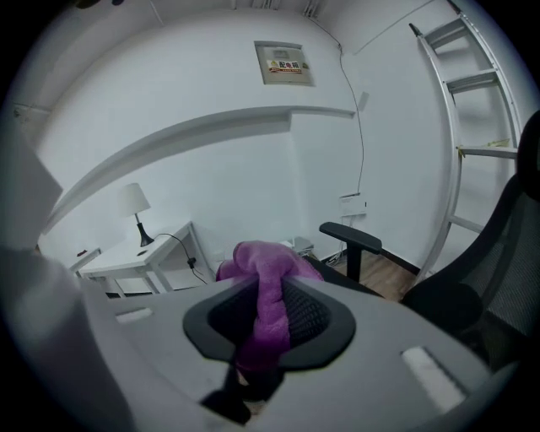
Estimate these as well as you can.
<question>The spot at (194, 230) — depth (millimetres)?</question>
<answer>955</answer>
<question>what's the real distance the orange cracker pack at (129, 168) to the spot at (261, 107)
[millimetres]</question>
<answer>Not in frame.</answer>
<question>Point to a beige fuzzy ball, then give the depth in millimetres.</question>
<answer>No beige fuzzy ball in view.</answer>
